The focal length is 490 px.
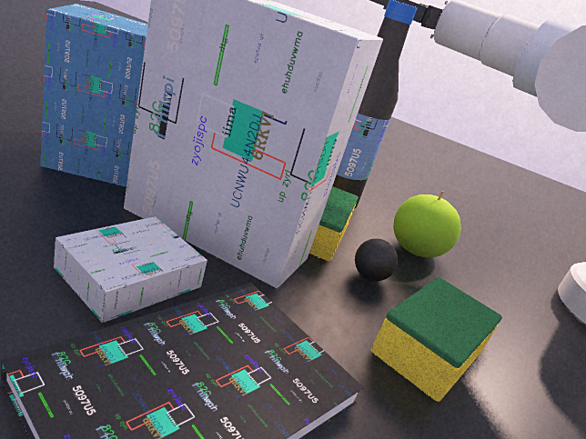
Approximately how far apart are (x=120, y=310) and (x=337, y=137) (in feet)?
0.650

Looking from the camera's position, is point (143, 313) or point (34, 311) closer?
point (34, 311)

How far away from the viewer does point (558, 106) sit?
1.511ft

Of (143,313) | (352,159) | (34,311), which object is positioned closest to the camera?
(34,311)

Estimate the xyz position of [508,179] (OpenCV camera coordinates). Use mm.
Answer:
(404, -75, 912)

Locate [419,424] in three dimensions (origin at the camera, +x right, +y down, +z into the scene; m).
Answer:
(0.082, 0.134, 0.317)

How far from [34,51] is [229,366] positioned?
0.730 meters

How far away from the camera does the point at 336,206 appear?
484 mm

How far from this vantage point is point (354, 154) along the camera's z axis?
21.63 inches

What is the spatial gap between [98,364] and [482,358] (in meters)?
0.296

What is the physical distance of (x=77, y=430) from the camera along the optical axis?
0.762ft

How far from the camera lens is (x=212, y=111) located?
1.229 ft

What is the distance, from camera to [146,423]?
0.246 meters

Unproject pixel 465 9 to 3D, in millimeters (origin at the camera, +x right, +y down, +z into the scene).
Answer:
(189, -231, 534)

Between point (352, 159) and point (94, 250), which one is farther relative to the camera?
point (352, 159)

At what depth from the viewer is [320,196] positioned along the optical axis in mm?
402

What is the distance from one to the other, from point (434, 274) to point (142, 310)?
302 mm

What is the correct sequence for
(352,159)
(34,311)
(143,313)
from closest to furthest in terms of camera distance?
(34,311), (143,313), (352,159)

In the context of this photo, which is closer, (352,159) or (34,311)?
(34,311)

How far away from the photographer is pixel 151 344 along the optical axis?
29.3cm

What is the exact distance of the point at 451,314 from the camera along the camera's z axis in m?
0.370

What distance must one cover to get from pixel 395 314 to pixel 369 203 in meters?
0.291

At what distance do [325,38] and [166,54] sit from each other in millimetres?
131
